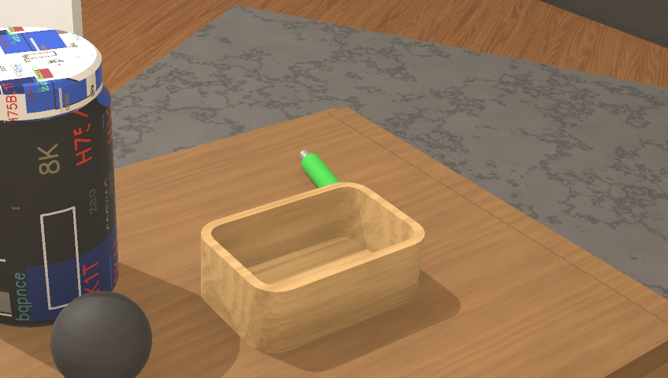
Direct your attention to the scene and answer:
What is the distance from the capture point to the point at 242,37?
152.8cm

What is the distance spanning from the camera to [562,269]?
1.666ft

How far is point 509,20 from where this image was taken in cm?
344.5

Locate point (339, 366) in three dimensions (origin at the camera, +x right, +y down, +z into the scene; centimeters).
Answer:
(0.2, 7.6, 43.1)

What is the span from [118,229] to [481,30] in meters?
2.94

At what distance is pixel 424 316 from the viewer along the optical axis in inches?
18.34

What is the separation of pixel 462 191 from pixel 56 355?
260 mm

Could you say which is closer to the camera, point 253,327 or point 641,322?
point 253,327

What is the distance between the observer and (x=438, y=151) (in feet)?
4.09

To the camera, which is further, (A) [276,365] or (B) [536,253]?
(B) [536,253]

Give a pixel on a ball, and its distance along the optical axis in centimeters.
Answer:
(101, 337), 38.6 centimeters

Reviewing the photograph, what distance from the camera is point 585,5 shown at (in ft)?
11.49

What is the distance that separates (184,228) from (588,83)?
1.06m

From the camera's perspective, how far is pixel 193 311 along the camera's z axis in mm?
458

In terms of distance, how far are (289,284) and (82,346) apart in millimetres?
89

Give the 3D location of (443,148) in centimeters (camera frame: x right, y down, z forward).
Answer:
(13.7, -5.0, 125.6)

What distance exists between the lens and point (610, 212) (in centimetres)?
114.8
